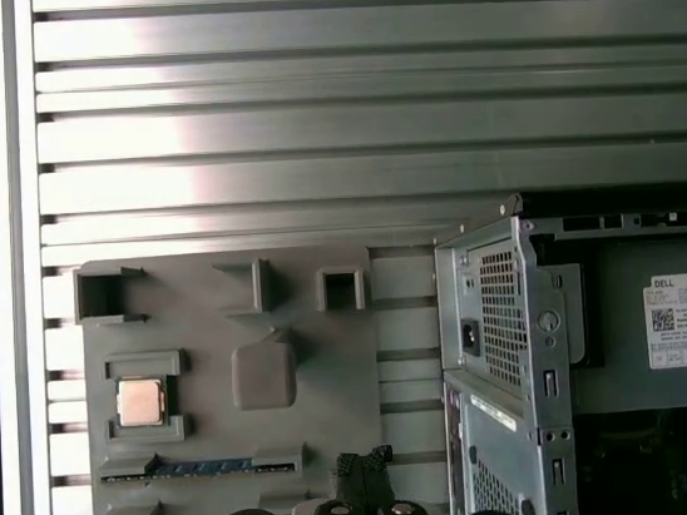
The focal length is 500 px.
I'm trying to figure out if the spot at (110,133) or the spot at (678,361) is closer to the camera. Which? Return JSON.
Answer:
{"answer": "spot at (678,361)"}
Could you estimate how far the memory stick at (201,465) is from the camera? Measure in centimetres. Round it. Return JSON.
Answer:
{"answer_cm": 35}
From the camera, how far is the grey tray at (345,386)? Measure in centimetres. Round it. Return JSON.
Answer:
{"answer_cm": 37}
